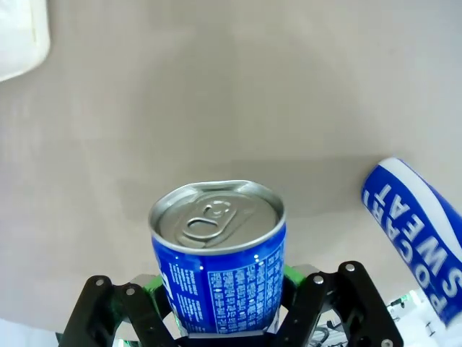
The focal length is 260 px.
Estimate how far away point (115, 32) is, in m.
0.122
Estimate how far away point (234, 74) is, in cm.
14.4
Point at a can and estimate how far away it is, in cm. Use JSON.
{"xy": [219, 231], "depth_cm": 8.4}
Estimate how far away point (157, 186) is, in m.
0.175
